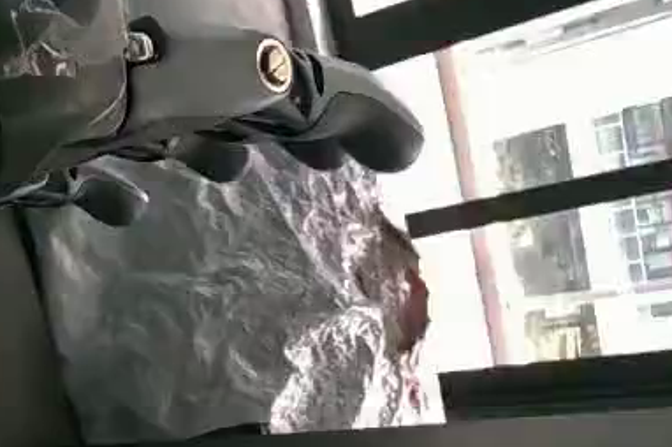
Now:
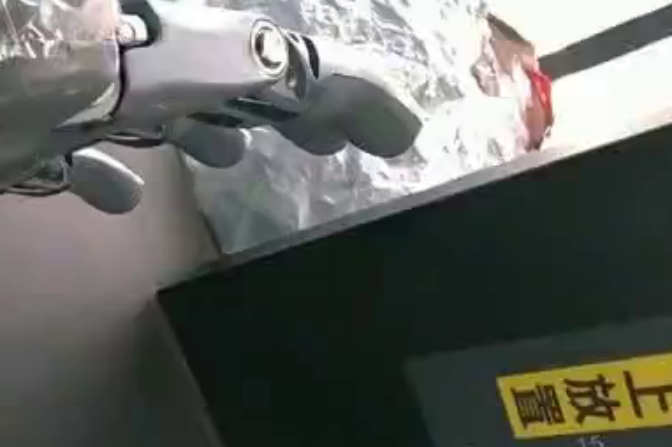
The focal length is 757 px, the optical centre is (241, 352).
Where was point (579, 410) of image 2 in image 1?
out of view
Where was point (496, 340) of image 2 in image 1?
out of view
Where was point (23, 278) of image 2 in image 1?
out of view
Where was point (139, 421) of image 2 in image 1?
out of view
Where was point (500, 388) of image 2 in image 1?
out of view
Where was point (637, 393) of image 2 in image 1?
out of view
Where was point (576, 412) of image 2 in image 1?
out of view
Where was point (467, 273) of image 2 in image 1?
out of view
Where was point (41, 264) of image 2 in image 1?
out of view
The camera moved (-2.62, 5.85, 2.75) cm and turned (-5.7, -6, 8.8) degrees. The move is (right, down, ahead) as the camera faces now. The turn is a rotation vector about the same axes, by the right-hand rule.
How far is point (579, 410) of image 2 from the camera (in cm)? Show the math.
Match in image 1: out of view, so can't triangulate
Depth by eye ≈ 23.2 cm
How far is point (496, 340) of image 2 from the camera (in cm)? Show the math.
Match in image 1: out of view, so can't triangulate
Depth by eye ≈ 23.8 cm
